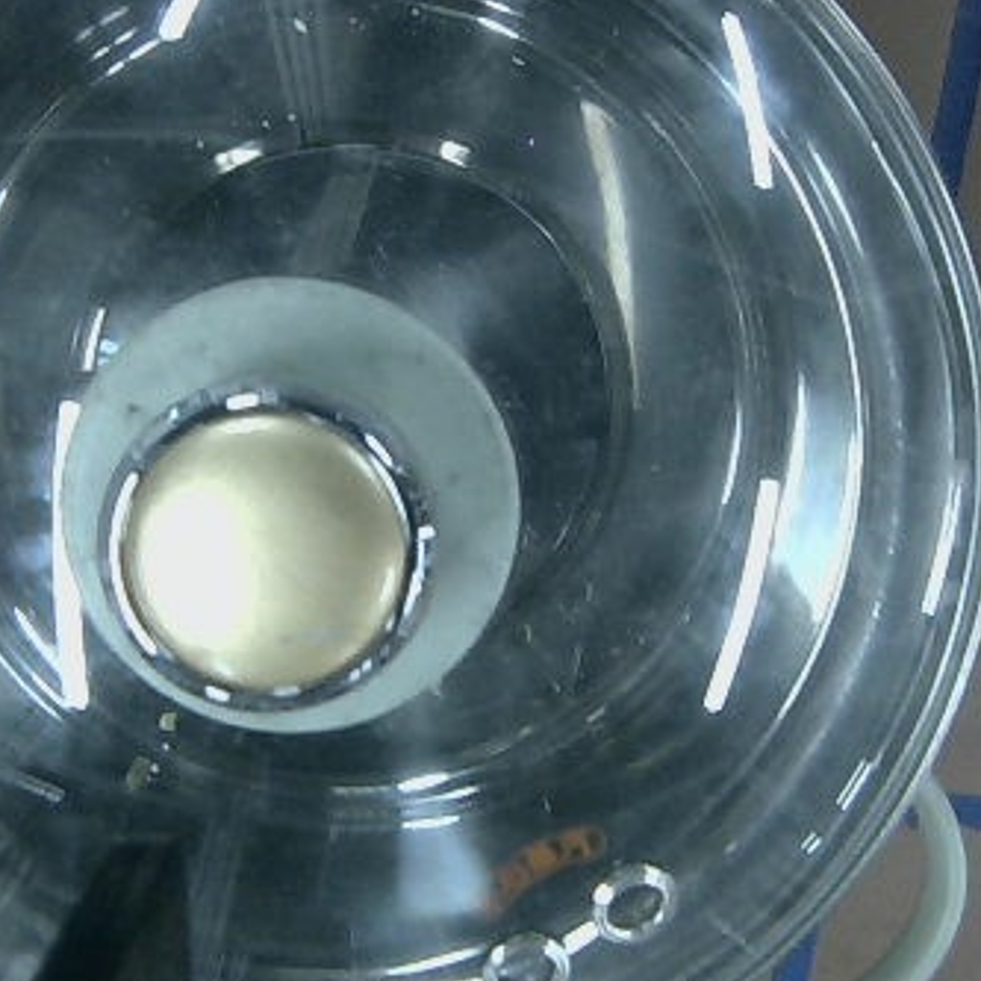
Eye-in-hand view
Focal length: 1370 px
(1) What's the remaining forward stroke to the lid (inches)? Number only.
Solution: 1.6
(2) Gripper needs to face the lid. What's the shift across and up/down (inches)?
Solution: left: 1.5, up: 2.2
